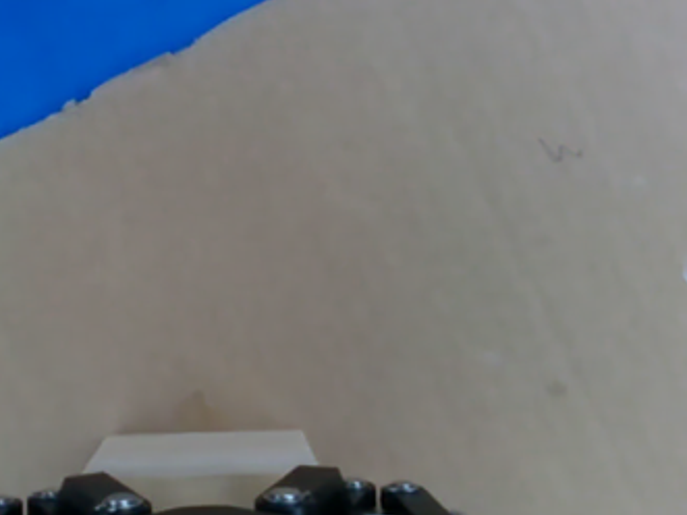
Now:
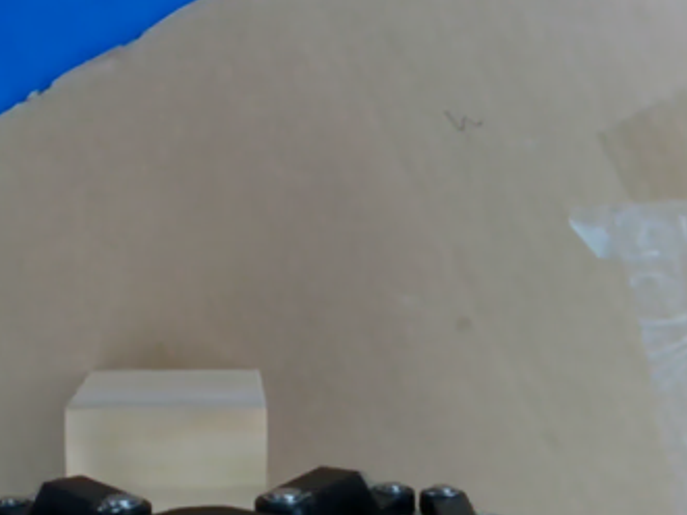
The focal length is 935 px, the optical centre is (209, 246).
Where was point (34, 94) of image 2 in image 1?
[70, 104]
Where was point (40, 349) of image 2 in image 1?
[60, 392]
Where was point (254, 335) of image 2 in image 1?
[306, 388]
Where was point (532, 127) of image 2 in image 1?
[640, 162]
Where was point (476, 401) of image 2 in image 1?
[566, 481]
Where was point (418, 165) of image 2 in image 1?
[504, 200]
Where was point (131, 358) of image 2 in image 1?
[163, 407]
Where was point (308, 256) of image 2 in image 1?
[372, 300]
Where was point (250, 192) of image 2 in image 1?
[307, 223]
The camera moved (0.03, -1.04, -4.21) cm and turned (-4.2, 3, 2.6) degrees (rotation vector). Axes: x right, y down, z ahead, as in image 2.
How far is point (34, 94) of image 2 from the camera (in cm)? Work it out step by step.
Match in image 1: (70, 104)
Lens distortion: small
Without the rotation = (70, 104) rotated by (4.2, -3, -2.6) degrees = (9, 39)
Shift in y = 39 - 94 = -55 px
Pixels from centre = 39 - 246 = -207 px
Depth = (focal length * move down - pixels from centre * move ahead) / shift = (935 * (-1.04) - (-207) * (-4.21)) / (-55) = (-972.4 - 871.47) / (-55) = -1843.87 / (-55) = 33.5 cm
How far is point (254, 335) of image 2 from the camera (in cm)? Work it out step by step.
Match in image 1: (306, 388)
Lens distortion: small
Without the rotation = (306, 388) rotated by (4.2, -3, -2.6) degrees = (261, 315)
Shift in y = 315 - 335 = -20 px
Pixels from centre = 315 - 246 = 69 px
Depth = (focal length * move down - pixels from centre * move ahead) / shift = (935 * (-1.04) - 69 * (-4.21)) / (-20) = (-972.4 - (-290.49)) / (-20) = -681.91 / (-20) = 34.1 cm
